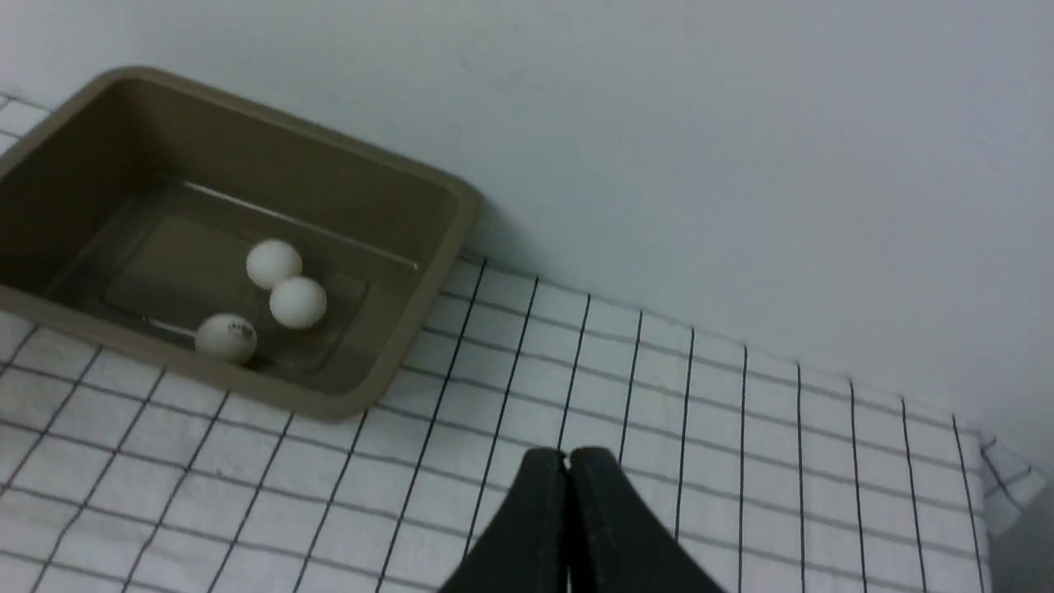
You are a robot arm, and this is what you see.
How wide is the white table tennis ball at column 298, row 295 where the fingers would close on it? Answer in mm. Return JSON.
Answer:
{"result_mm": 39}
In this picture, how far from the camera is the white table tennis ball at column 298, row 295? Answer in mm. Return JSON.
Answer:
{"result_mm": 544}
